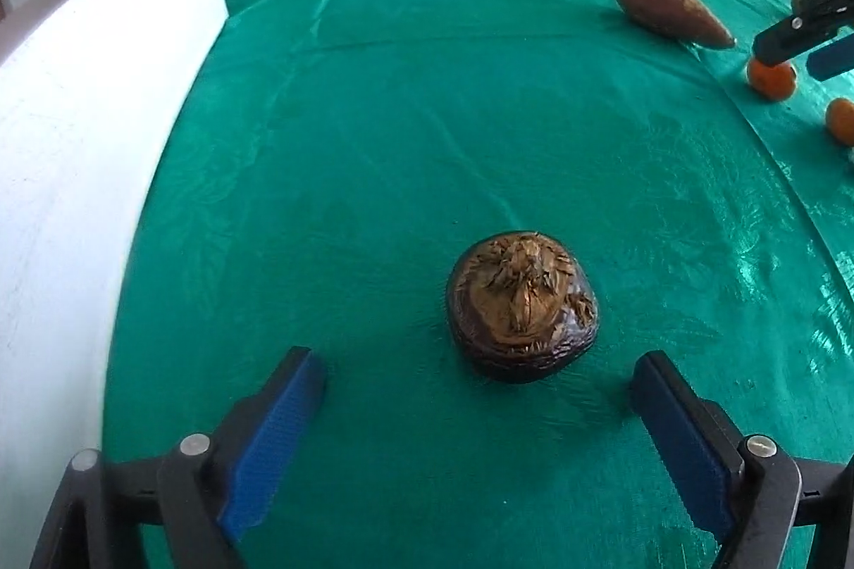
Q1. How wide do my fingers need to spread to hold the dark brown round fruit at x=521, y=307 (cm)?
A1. Something like 3.8 cm.

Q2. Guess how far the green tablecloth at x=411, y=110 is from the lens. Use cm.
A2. Maybe 19.0 cm.

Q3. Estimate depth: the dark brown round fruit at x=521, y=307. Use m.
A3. Roughly 0.103 m from the viewpoint.

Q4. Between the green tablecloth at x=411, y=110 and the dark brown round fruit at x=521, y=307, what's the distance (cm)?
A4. 12.1 cm or so.

